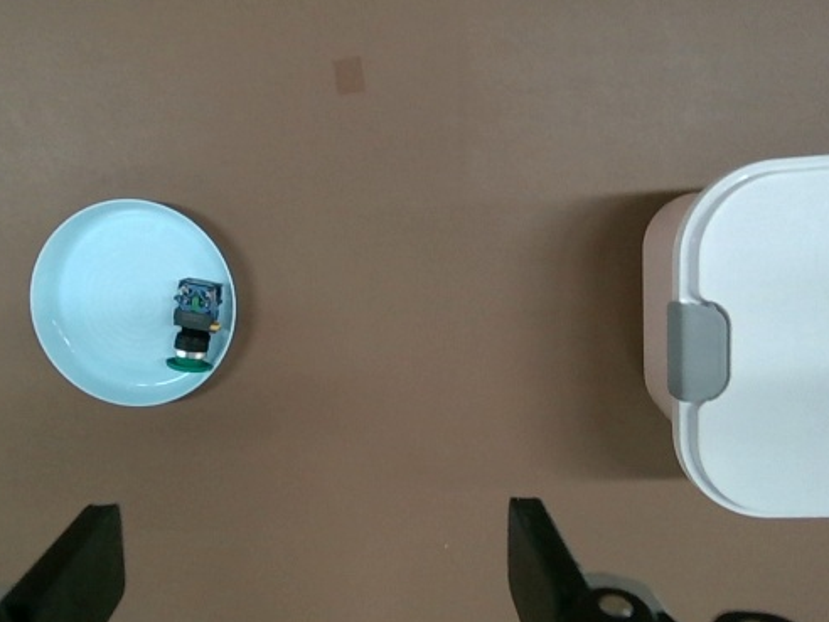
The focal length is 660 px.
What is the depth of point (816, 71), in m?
0.535
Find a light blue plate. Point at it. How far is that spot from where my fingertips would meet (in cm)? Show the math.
Where the fingertips would meet: at (320, 512), depth ≈ 16.4 cm
Light blue plate: at (110, 267), depth ≈ 58.2 cm
Forward = object depth − fingertip depth = 58.2 − 16.4 = 41.8 cm
Right of the fingertips ≈ -21.4 cm
Down from the fingertips ≈ -6.1 cm
Straight-line distance = √(forward² + right² + down²) = √(41.8² + (-21.4)² + (-6.1)²) = 47.4 cm
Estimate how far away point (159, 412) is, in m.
0.600
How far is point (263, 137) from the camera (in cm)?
56.5
